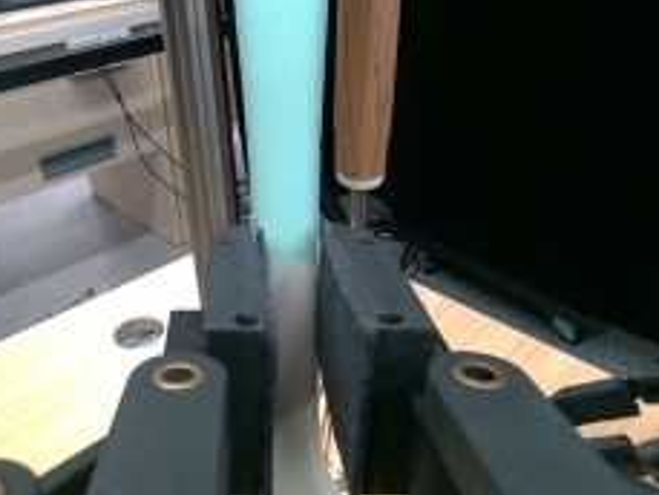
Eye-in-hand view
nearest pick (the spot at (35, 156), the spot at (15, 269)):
the spot at (35, 156)
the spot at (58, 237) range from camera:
6.0 ft
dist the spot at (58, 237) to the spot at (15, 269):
0.6 ft
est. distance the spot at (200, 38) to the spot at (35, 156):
4.6 ft
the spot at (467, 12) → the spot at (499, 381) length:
4.3 ft
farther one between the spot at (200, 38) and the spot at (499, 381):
the spot at (200, 38)
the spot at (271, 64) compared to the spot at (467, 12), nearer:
the spot at (271, 64)
